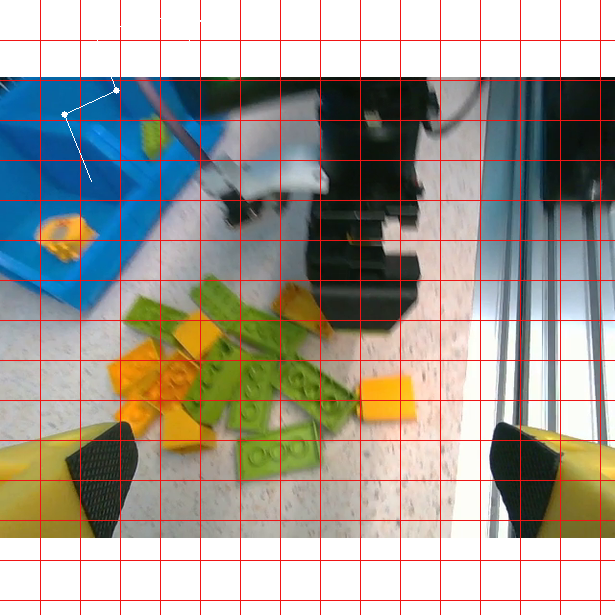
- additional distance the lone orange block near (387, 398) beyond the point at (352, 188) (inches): 2.4
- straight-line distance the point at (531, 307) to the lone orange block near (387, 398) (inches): 5.5
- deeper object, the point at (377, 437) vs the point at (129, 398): point at (129, 398)
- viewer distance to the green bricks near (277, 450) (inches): 11.2
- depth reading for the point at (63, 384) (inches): 14.4
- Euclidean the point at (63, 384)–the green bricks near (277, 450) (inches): 9.3
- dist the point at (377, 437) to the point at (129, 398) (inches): 8.4
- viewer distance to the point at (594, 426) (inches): 9.9
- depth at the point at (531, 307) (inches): 11.7
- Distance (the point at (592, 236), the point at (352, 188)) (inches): 9.5
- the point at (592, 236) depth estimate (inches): 12.5
